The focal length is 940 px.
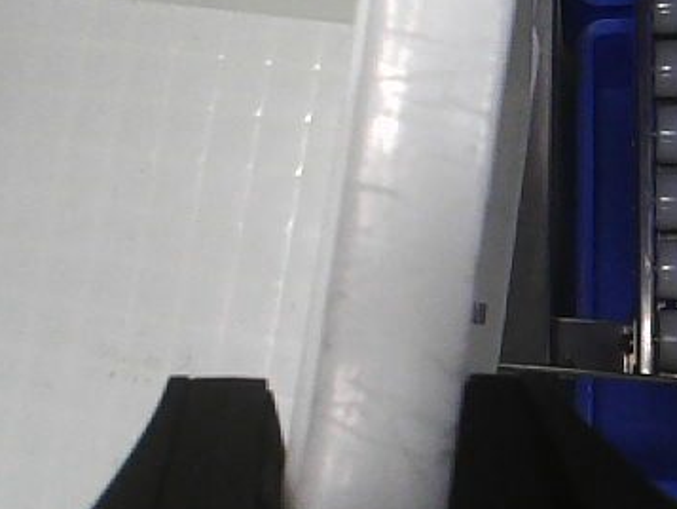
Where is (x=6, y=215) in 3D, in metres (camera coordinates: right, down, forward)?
(-0.118, -0.014, 0.337)

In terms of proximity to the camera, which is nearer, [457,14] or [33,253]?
[457,14]

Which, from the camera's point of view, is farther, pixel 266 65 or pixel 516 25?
pixel 266 65

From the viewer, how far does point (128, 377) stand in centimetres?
32.5

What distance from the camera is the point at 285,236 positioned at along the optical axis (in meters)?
0.318

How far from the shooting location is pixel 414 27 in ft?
0.319

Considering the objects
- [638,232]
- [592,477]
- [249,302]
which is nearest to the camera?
[592,477]

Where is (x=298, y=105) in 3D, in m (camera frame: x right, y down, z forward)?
(-0.014, -0.051, 0.319)

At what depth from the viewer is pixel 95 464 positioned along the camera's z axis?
0.325m

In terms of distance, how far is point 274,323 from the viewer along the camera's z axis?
0.316 metres

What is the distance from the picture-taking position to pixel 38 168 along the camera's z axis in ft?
1.101

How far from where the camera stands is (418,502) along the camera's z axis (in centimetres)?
9.3

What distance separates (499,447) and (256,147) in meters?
0.234

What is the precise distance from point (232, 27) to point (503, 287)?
0.135 m

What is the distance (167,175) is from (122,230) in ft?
0.082

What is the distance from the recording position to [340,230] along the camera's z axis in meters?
0.097

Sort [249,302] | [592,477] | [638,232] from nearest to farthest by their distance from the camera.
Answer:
[592,477], [249,302], [638,232]

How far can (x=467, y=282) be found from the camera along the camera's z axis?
96 millimetres

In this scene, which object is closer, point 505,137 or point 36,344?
point 505,137

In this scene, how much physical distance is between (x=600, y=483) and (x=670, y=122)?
428 millimetres

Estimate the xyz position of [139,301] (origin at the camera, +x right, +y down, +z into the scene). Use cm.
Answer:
(-6.8, 1.6, 32.6)

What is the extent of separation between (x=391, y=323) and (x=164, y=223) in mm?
241
